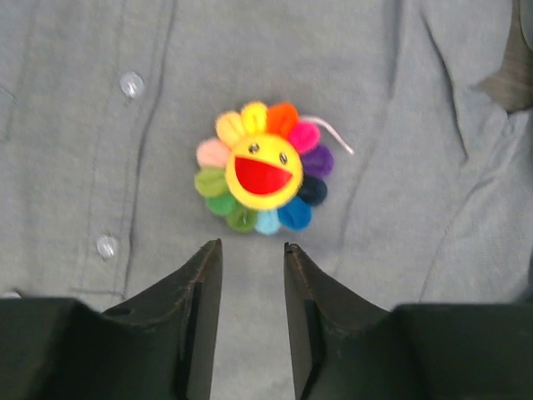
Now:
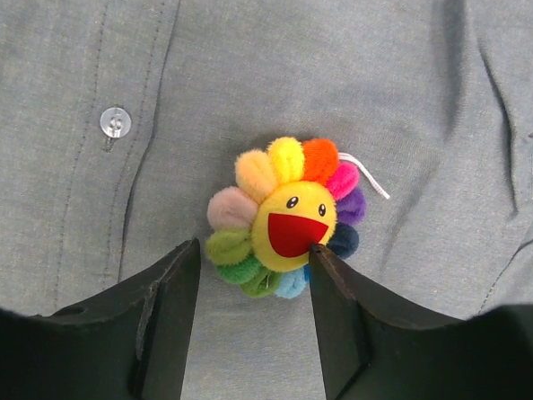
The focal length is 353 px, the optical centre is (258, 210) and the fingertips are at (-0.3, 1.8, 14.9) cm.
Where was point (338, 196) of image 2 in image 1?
[301, 149]
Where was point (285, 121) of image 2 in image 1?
[260, 85]
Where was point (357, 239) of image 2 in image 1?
[325, 188]
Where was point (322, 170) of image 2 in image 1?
[283, 126]
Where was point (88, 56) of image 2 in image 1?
[112, 36]
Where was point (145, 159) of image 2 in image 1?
[154, 113]
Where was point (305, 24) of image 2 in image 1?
[275, 3]
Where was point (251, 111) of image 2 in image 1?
[234, 77]
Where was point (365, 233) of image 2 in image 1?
[333, 181]
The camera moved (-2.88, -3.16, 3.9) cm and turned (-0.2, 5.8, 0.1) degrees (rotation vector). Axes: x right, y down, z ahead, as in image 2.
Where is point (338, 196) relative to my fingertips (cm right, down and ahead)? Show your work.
Match in image 1: (301, 149)
Lens distortion: small
With the camera's turn undone = (301, 149) rotated by (0.2, -5.8, -0.1) degrees = (265, 148)
Disparity in x = 265 - 338 = -73 px
Pixels from centre = 265 - 258 = 7 px
Depth = (focal length * move right - pixels from centre * move ahead) / disparity = (353 * (-2.88) - 7 * 3.9) / (-73) = (-1016.64 - 27.3) / (-73) = -1043.94 / (-73) = 14.3 cm
Right of the camera = (x - centre x) * depth / focal length = (338 - 258) * 14.3 / 353 = 3.2 cm
Down from the camera = (y - centre y) * depth / focal length = (196 - 210) * 14.3 / 353 = -0.6 cm
From the fingertips = (right, down, depth) - fingertips = (3.2, -0.6, 14.3) - (-0.3, 1.8, 14.9) = (3.5, -2.4, -0.6) cm
Between the fingers? no
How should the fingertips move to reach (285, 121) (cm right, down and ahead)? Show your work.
Match in image 1: (260, 85)
Lens distortion: small
With the camera's turn undone = (260, 85) rotated by (0.2, -5.8, -0.1) degrees = (224, 83)
Disparity in x = 224 - 285 = -61 px
Pixels from centre = 224 - 258 = -34 px
Depth = (focal length * move right - pixels from centre * move ahead) / disparity = (353 * (-2.88) - (-34) * 3.9) / (-61) = (-1016.64 - (-132.6)) / (-61) = -884.04 / (-61) = 14.5 cm
Right of the camera = (x - centre x) * depth / focal length = (285 - 258) * 14.5 / 353 = 1.1 cm
Down from the camera = (y - centre y) * depth / focal length = (121 - 210) * 14.5 / 353 = -3.7 cm
From the fingertips = (right, down, depth) - fingertips = (1.1, -3.7, 14.5) - (-0.3, 1.8, 14.9) = (1.4, -5.5, -0.4) cm
Between the fingers? no
